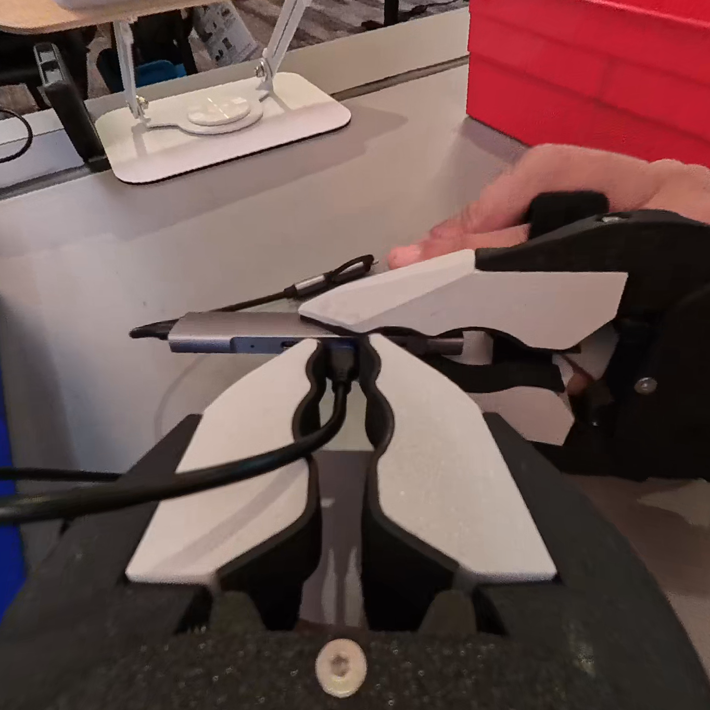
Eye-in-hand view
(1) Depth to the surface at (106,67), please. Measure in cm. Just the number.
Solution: 177.4
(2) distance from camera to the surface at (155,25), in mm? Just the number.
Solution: 1653
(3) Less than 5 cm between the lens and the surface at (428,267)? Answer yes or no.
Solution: no
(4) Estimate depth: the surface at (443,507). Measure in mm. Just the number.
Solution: 72
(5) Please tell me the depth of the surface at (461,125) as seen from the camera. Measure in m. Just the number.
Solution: 0.408
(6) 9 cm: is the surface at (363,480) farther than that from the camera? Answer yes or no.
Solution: yes
